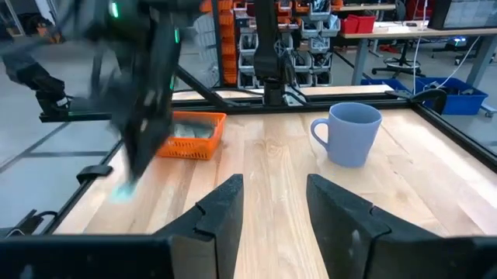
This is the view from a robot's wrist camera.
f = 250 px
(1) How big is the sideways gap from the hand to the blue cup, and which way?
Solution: right 6.5 inches
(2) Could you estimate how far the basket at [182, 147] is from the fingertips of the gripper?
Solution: roughly 16.1 inches
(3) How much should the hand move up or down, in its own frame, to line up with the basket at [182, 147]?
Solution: down 5.1 inches
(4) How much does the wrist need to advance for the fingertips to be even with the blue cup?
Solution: roughly 12.1 inches
